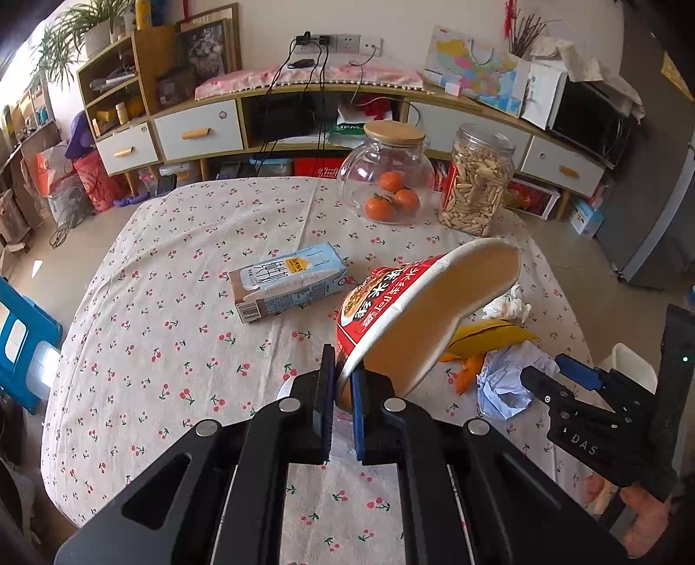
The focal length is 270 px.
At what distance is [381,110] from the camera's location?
29.35 inches

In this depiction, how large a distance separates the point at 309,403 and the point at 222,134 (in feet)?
3.224

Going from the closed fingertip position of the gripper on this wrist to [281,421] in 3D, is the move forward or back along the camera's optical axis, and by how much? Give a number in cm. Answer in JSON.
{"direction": "back", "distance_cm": 6.1}

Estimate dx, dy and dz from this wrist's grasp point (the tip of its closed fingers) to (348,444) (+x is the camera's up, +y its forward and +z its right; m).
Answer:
(-0.099, 0.070, 0.005)

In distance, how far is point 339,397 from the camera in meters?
0.103

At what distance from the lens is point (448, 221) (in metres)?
0.371

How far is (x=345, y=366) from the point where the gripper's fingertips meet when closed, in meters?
0.027

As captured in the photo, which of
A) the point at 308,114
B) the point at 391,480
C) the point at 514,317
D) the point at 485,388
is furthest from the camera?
the point at 308,114

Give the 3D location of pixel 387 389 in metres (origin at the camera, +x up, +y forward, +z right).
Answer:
(-0.037, 0.091, 0.016)

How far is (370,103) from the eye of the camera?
2.370 ft

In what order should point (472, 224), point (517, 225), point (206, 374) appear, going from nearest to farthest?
point (206, 374)
point (472, 224)
point (517, 225)

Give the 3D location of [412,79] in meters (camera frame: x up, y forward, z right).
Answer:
(0.673, 0.650, 0.227)

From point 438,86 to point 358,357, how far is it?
1073 mm

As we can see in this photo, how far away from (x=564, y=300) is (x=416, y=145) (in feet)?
1.037

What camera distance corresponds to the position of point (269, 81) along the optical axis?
660 mm

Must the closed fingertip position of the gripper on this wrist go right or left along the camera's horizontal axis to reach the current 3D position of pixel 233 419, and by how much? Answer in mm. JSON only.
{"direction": "left", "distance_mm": 98}

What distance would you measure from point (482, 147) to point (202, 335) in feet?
1.321

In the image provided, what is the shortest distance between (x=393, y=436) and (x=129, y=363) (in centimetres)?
30.9

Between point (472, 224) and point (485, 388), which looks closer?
point (485, 388)

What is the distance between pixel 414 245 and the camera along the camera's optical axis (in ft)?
1.138

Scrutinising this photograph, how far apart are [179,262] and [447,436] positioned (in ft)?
1.209

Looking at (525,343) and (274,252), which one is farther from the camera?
(274,252)

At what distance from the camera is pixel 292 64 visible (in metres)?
0.652

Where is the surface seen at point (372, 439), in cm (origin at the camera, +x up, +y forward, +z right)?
(-4.4, 6.9, 0.9)

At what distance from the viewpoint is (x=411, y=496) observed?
0.145ft

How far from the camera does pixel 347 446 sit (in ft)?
0.654

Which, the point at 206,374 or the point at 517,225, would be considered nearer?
the point at 206,374
